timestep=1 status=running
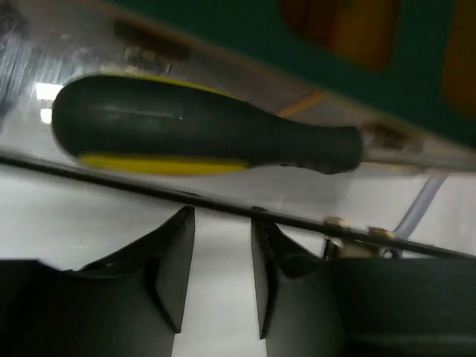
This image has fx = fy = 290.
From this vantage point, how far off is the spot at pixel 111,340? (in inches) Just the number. 2.4
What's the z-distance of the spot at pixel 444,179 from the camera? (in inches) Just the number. 15.4
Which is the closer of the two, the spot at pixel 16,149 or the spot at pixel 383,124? spot at pixel 383,124
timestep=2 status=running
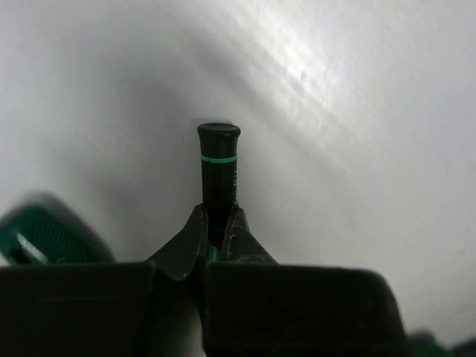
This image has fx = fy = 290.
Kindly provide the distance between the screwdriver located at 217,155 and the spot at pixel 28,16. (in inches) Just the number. 3.7
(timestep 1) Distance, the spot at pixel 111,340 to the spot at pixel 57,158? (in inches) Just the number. 8.7
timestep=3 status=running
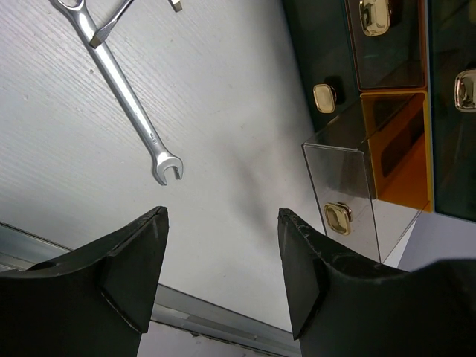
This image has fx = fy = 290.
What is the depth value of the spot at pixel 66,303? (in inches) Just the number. 2.4
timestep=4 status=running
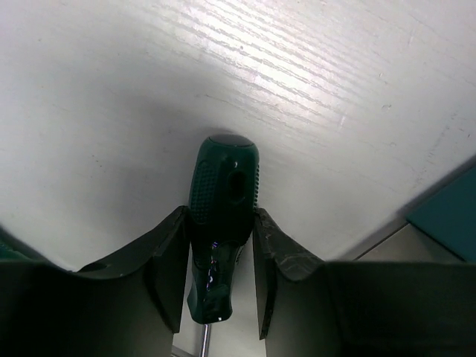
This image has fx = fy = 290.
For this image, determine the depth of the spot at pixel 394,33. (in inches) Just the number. 5.0
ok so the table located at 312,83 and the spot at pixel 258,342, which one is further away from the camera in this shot spot at pixel 258,342
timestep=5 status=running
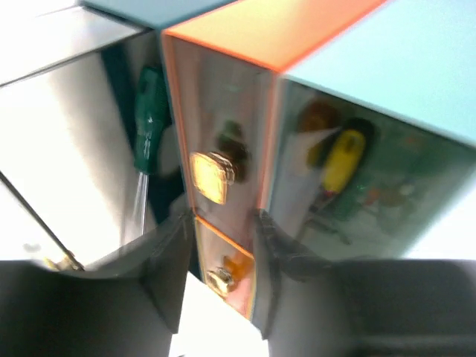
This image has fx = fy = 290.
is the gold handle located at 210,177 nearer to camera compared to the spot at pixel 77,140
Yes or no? yes
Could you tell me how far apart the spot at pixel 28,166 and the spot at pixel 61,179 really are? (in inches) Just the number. 1.2
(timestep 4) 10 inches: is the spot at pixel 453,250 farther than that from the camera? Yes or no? no
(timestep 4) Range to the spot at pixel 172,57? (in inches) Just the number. 4.8
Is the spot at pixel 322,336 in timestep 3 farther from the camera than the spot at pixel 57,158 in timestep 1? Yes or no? no
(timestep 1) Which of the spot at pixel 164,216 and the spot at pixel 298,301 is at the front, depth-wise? spot at pixel 298,301
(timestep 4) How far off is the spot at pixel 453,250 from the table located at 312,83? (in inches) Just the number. 3.7
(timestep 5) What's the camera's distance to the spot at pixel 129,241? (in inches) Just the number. 13.9
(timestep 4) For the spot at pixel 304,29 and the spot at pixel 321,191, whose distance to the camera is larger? spot at pixel 321,191
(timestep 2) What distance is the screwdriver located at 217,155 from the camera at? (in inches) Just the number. 4.8
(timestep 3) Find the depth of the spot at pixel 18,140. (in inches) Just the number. 8.6
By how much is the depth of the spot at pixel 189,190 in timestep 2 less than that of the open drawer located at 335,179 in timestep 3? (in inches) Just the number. 5.6
